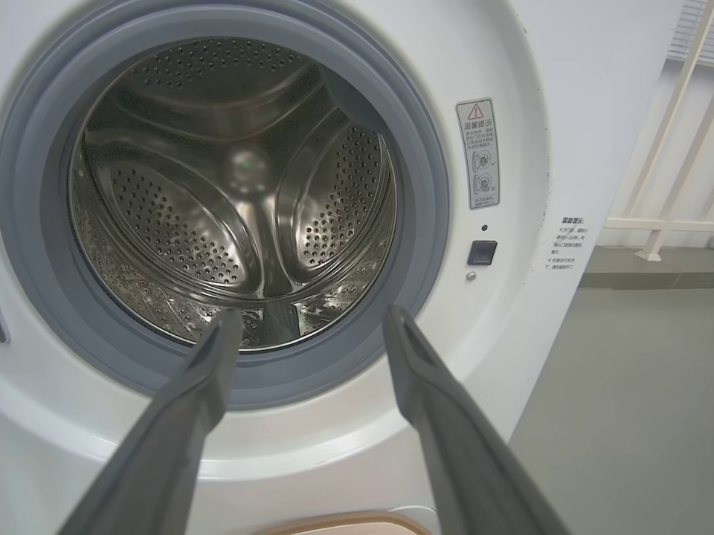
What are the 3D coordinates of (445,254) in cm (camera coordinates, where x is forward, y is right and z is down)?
(31.2, 7.3, -1.0)

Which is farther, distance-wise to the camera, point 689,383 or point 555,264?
point 689,383

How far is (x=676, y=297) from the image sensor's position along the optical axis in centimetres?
155.3

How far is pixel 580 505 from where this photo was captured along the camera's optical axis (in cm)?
68.2

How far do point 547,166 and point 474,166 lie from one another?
0.054m

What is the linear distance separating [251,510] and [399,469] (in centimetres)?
19.0

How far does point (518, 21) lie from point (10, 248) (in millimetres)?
374

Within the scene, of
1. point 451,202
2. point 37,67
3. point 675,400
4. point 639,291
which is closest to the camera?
point 37,67

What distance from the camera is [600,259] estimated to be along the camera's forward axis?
1492 millimetres

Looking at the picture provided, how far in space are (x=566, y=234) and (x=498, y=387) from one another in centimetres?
16.4

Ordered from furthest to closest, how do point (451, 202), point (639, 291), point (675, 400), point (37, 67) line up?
1. point (639, 291)
2. point (675, 400)
3. point (451, 202)
4. point (37, 67)

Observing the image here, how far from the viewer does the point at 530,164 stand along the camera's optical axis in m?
0.280

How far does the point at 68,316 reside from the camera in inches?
10.49

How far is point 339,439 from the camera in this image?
39.2 cm

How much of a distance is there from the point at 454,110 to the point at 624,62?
4.13 inches

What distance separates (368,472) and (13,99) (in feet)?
1.519

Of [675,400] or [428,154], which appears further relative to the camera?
[675,400]

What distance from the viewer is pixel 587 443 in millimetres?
831

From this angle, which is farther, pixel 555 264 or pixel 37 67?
pixel 555 264

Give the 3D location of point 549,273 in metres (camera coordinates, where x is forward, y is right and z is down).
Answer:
(0.327, 0.162, 0.005)

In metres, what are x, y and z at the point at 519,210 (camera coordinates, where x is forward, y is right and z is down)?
(0.297, 0.124, -0.043)

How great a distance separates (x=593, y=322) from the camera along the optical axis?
1319 mm

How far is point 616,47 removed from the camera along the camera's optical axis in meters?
0.240
